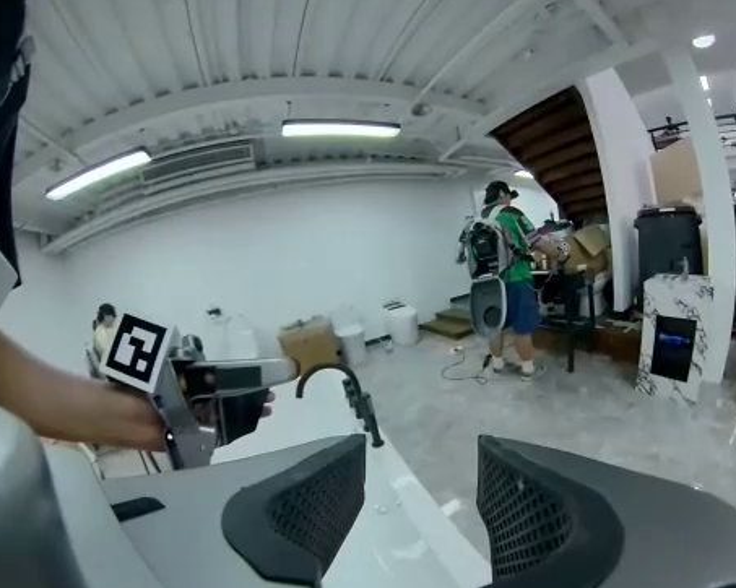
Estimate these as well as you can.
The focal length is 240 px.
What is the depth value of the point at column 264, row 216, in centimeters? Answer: 324.5 cm.
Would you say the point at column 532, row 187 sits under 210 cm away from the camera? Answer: No.
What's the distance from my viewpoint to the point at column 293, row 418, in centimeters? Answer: 104.4 cm.
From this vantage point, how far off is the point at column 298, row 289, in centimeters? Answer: 342.2 cm.
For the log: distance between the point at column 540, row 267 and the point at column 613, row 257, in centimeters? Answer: 73.1 cm.
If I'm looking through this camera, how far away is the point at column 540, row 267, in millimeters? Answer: 2119 mm.
